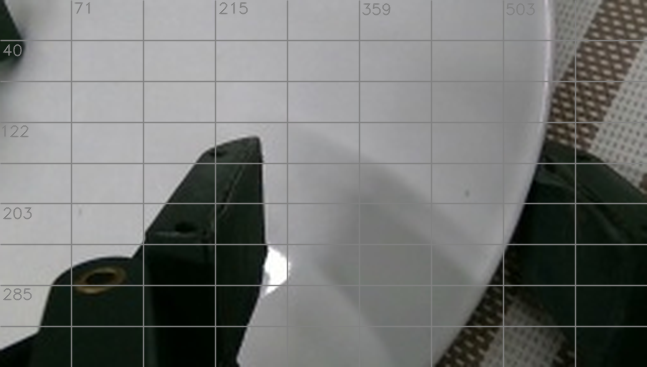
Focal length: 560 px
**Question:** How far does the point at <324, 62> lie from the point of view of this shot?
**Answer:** From where the picture was taken, the point at <324, 62> is about 12.1 centimetres away.

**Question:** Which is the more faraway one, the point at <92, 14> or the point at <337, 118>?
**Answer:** Comparing how far the point at <92, 14> and the point at <337, 118> are from the camera, the farther is the point at <92, 14>.

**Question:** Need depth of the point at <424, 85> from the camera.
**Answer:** From the lens, the point at <424, 85> is about 9.9 centimetres away.

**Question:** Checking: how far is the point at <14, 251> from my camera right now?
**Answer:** The z-distance from the camera to the point at <14, 251> is 15.7 centimetres.

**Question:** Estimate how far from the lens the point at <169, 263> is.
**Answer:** The camera sees the point at <169, 263> at a depth of 7.2 centimetres.

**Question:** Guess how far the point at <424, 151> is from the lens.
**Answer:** The point at <424, 151> lies at roughly 9.6 centimetres from the camera.

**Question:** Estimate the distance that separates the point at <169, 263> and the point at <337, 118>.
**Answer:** The straight-line distance between the point at <169, 263> and the point at <337, 118> is 5.3 centimetres.

